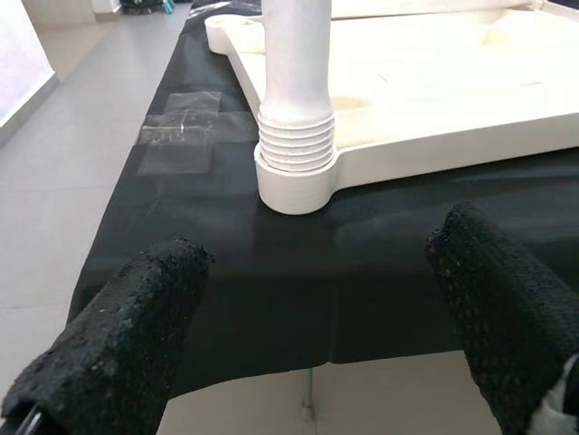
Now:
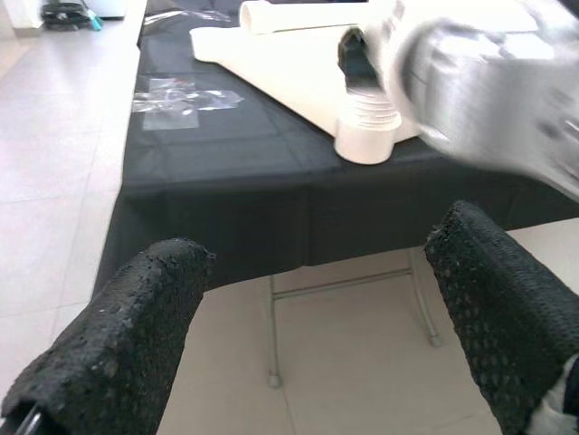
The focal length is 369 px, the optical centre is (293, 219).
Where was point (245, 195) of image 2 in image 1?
[246, 290]
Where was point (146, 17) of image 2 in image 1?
[192, 9]
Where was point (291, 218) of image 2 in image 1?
[311, 318]
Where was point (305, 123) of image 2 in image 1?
hidden
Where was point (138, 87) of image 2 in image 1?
[154, 106]
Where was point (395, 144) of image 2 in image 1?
hidden
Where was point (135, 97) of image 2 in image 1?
[146, 121]
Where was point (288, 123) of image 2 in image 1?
hidden
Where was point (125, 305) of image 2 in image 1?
on the gripper
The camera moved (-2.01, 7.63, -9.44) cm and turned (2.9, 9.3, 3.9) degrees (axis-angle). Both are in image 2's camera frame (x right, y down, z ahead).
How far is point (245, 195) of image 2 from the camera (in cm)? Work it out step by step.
In image 1: (246, 290)
Lens distortion: small
Corrected for the turn = (246, 290) rotated by (-2.9, -9.3, -3.9) degrees = (188, 318)
Parallax in y = 318 - 195 = 123 px
Pixels from centre = 318 - 219 = 99 px
Depth = (focal length * move down - pixels from centre * move ahead) / parallax = (369 * 7.63 - 99 * (-9.44)) / 123 = (2815.47 - (-934.56)) / 123 = 3750.03 / 123 = 30.5 cm
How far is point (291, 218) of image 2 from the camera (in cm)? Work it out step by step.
In image 1: (311, 318)
Lens distortion: small
Corrected for the turn = (311, 318) rotated by (-2.9, -9.3, -3.9) degrees = (258, 339)
Parallax in y = 339 - 218 = 121 px
Pixels from centre = 339 - 219 = 120 px
Depth = (focal length * move down - pixels from centre * move ahead) / parallax = (369 * 7.63 - 120 * (-9.44)) / 121 = (2815.47 - (-1132.8)) / 121 = 3948.27 / 121 = 32.6 cm
